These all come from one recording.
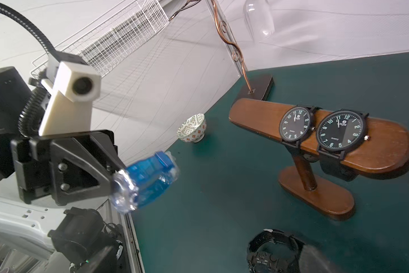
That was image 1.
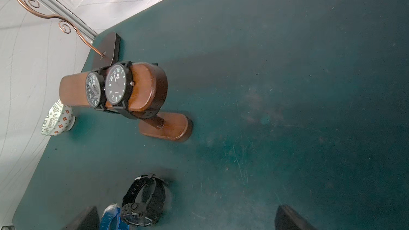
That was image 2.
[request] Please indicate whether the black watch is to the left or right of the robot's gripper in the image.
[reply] left
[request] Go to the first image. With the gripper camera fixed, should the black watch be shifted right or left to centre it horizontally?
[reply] left
